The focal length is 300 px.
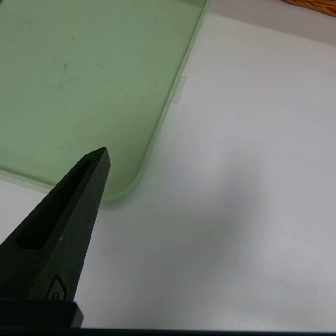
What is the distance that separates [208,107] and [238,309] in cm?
16.9

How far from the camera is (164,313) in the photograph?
21.6 cm

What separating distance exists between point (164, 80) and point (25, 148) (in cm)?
13.4

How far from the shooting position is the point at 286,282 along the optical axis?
0.217 m

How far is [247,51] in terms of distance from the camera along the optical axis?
0.957 feet

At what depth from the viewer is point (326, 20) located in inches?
11.86

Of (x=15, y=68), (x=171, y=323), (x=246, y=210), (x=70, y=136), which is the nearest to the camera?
(x=171, y=323)

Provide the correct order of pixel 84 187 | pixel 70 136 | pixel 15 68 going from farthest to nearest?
pixel 15 68
pixel 70 136
pixel 84 187

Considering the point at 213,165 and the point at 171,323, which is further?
the point at 213,165

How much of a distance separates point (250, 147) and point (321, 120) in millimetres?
72

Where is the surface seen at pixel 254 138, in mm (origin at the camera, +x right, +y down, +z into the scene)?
(76, -26, 260)

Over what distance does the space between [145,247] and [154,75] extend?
0.512 ft

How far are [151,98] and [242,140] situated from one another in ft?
0.296

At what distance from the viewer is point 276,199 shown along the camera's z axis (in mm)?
239

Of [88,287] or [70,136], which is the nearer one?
[88,287]

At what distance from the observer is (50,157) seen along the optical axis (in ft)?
0.861

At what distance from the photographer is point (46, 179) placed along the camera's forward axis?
0.256 meters

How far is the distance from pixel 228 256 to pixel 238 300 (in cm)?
3.2

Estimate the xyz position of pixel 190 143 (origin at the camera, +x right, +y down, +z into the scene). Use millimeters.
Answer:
(20, -21, 261)

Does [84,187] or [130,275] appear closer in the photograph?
[84,187]

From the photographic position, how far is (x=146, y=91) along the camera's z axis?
0.280m

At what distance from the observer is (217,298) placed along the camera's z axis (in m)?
0.217

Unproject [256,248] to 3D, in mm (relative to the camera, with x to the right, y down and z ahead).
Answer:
(68, 62, 227)
